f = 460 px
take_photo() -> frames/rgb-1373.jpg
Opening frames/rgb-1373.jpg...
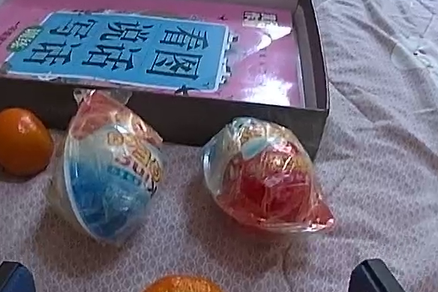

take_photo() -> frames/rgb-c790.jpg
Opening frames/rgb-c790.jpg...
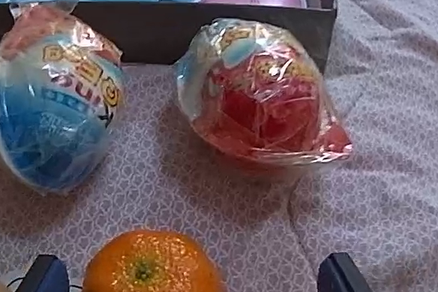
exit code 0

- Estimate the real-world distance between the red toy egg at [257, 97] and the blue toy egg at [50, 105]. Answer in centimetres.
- 6.3 centimeters
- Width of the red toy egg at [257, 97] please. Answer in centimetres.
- 4.7 centimeters
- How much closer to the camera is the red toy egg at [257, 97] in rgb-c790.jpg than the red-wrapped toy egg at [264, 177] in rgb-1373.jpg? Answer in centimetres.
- 5.4 centimeters
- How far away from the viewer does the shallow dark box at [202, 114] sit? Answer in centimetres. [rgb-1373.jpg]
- 25.9 centimeters
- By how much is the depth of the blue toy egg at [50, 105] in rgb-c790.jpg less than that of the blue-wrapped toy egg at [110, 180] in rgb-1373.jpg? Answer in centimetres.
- 5.0 centimeters
